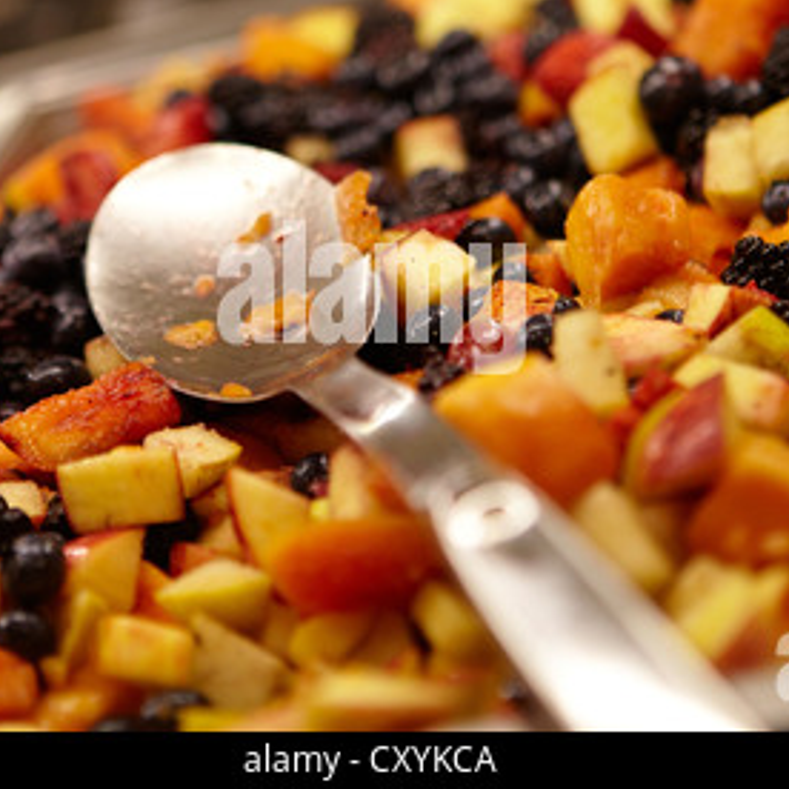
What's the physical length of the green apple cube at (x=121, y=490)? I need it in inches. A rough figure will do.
approximately 1in
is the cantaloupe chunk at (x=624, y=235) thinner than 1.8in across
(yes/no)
yes
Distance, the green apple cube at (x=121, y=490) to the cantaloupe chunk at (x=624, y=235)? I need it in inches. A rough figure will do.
approximately 5in
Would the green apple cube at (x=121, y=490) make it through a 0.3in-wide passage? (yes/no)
no
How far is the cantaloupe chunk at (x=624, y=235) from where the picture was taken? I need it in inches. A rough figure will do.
approximately 17in
